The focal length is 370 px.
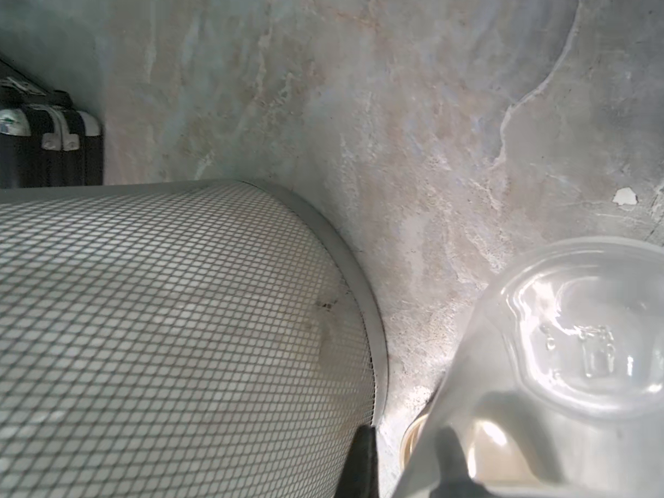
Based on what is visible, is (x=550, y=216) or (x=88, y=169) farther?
(x=88, y=169)

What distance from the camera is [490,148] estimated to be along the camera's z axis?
160 millimetres

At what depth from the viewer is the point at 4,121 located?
12.72 inches

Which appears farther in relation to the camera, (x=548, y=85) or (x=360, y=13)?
(x=360, y=13)

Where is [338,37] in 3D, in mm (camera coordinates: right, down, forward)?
(5, -106, 198)

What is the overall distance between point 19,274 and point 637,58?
22.8cm

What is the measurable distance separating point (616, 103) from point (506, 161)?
4.7 cm

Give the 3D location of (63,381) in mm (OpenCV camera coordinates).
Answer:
(-79, 37, 132)

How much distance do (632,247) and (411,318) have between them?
0.115 meters

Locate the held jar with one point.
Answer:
(610, 367)

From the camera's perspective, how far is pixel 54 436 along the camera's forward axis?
0.126 metres

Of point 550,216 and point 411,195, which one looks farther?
point 411,195

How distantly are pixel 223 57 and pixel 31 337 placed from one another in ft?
0.608

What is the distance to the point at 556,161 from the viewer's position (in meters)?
0.144

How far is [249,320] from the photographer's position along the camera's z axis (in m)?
0.170

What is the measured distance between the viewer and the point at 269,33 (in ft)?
0.739

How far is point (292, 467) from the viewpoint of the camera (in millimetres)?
169

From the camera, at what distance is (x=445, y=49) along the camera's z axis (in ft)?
0.537
